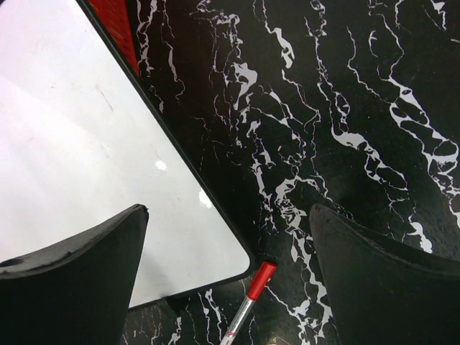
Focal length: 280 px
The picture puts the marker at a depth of 28.8cm.
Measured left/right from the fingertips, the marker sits 3.8cm right.
